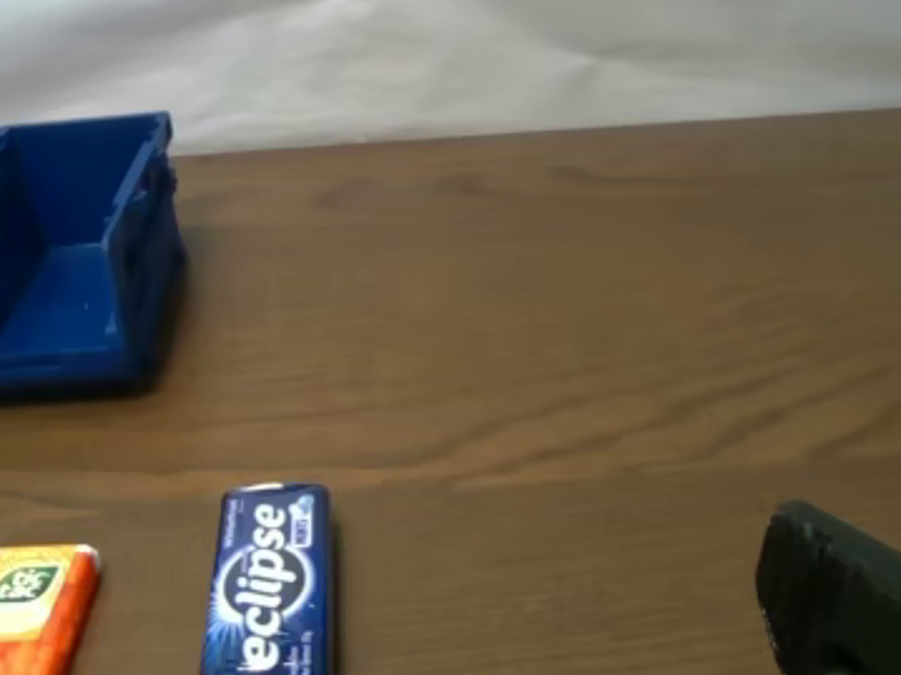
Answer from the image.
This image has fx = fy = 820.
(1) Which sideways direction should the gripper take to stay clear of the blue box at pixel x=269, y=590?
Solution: Right.
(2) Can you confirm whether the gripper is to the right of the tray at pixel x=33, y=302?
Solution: Yes.
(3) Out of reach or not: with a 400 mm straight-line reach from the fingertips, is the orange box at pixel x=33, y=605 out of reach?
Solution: No.
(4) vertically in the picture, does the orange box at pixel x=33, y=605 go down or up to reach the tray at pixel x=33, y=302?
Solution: Up.
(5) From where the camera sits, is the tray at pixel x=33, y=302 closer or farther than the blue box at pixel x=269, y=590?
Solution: Farther.
